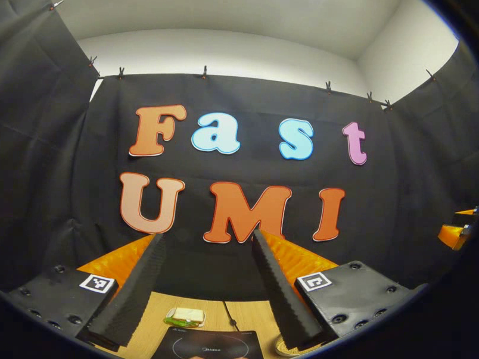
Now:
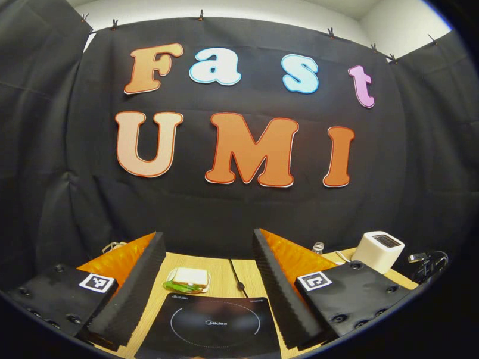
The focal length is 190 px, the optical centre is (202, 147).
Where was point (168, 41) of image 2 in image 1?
[172, 102]
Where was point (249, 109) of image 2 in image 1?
[246, 178]
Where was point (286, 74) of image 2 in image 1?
[282, 141]
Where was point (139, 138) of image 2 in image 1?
[142, 199]
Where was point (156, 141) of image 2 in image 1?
[159, 204]
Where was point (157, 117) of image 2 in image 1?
[160, 182]
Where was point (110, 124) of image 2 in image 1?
[115, 180]
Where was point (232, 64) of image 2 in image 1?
[232, 132]
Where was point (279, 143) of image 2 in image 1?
[272, 208]
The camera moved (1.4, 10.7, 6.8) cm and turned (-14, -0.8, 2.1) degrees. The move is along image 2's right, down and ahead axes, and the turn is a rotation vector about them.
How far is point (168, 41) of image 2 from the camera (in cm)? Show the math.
Match in image 1: (172, 102)
Lens distortion: too large to triangulate
Depth by eye: about 75.3 cm
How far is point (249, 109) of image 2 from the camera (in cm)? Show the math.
Match in image 1: (246, 178)
Lens distortion: too large to triangulate
Depth by eye: about 69.2 cm
